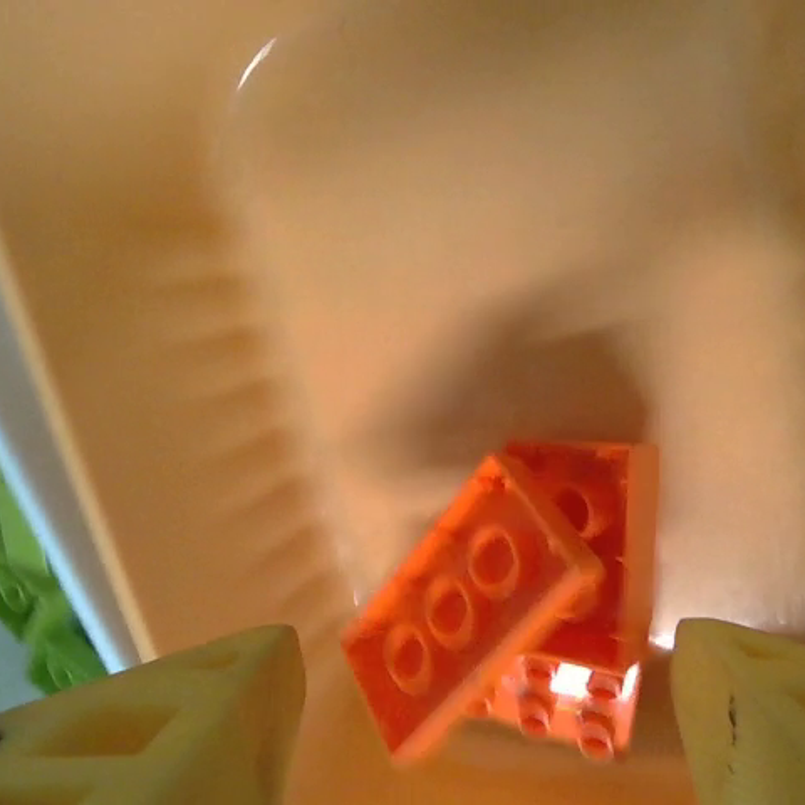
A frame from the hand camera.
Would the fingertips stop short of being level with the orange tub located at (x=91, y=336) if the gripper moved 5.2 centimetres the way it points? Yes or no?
Yes.
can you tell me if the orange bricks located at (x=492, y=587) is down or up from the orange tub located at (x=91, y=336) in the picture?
Down.
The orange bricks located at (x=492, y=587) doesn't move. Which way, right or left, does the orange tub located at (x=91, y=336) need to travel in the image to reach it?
Right.
